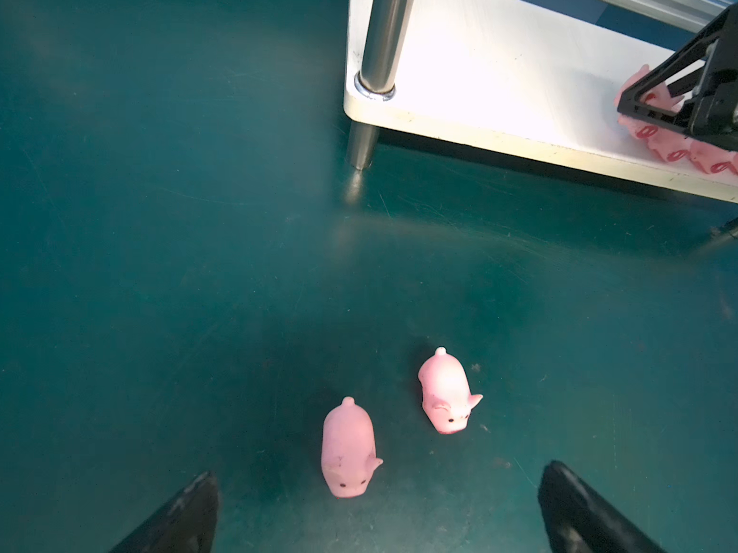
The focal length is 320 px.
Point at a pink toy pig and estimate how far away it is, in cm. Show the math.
Location: (449, 401)
Endpoints: (423, 407), (466, 377)
Size in pixels = √((466 − 423)² + (407 − 377)²) = 52 px
Actual size ≈ 3.3 cm
Distance = focal length × actual size ÷ size in pixels = 320 × 3.3 ÷ 52 = 20.3 cm
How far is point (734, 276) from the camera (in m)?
0.348
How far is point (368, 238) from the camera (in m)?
0.257
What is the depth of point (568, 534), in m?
0.078
